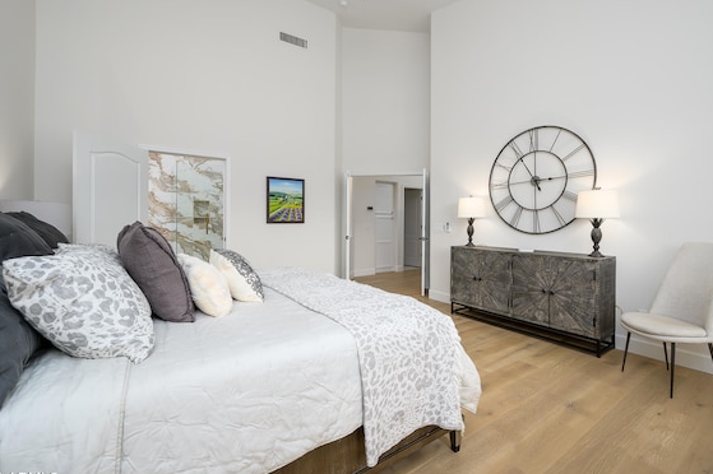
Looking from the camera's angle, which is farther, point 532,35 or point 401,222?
point 401,222

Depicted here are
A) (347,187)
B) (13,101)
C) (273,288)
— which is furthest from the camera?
(347,187)

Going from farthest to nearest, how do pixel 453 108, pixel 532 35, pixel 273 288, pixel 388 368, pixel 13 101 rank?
1. pixel 453 108
2. pixel 532 35
3. pixel 13 101
4. pixel 273 288
5. pixel 388 368

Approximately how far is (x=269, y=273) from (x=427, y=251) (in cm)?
307

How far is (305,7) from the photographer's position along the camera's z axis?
190 inches

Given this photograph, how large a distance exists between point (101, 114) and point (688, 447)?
17.2 ft

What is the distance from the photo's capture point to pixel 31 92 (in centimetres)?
318

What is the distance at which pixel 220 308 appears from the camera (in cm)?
166

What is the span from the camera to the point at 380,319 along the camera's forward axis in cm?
156

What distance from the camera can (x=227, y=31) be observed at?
421 centimetres

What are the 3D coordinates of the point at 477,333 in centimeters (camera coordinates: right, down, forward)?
(127, 100, 349)

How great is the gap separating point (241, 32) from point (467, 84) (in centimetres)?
295

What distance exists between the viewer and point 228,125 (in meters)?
4.27

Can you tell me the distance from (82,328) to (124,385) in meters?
0.25

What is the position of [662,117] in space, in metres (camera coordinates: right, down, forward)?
(2.66, -1.04, 2.78)

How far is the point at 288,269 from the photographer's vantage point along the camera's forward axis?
9.68 ft

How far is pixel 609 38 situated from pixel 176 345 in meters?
4.24

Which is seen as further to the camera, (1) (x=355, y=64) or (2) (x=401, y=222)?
(2) (x=401, y=222)

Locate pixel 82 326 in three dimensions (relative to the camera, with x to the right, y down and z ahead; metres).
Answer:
(-0.83, 0.27, 1.09)

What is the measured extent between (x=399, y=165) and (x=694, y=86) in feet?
12.0

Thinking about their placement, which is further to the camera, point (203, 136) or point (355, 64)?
point (355, 64)

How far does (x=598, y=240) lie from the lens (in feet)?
9.74

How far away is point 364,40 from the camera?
18.4ft
